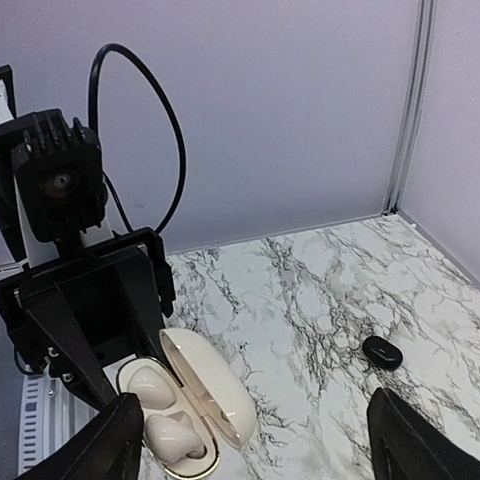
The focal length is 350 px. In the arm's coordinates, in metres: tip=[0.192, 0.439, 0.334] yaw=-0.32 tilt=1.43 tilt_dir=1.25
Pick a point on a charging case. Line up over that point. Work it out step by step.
Charging case: at (212, 402)
Spot straight below the gripper: (256, 428)
Gap right in the picture: about -0.015 m
Gap up in the picture: about 0.010 m
Picture right, in the arm's axes = (cos(yaw), sin(yaw)) = (cos(-0.32), sin(-0.32)) = (0.949, -0.315)
Picture up, in the arm's axes = (-sin(yaw), cos(yaw)) = (0.315, 0.949)
Move = gap right * picture right + gap up * picture up = -0.015 * (0.949, -0.315) + 0.010 * (0.315, 0.949) = (-0.011, 0.014) m
Goal = tip + move = (0.192, 0.439) + (-0.011, 0.014) = (0.181, 0.453) m
Length of the move = sqrt((-0.011)^2 + 0.014^2) = 0.018 m
Lined up to begin with (within 0.02 m)? 0.018 < 0.02, so yes
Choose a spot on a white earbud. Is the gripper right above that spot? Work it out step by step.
White earbud: at (156, 395)
Spot straight below the gripper: (256, 428)
Gap right in the picture: about -0.035 m
Gap up in the picture: about 0.011 m
Picture right, in the arm's axes = (cos(yaw), sin(yaw)) = (cos(-0.32), sin(-0.32)) = (0.949, -0.315)
Picture up, in the arm's axes = (-sin(yaw), cos(yaw)) = (0.315, 0.949)
Move = gap right * picture right + gap up * picture up = -0.035 * (0.949, -0.315) + 0.011 * (0.315, 0.949) = (-0.030, 0.021) m
Goal = tip + move = (0.192, 0.439) + (-0.030, 0.021) = (0.162, 0.460) m
Length of the move = sqrt((-0.030)^2 + 0.021^2) = 0.037 m
Lined up (within 0.02 m)? 0.037 >= 0.02, so no
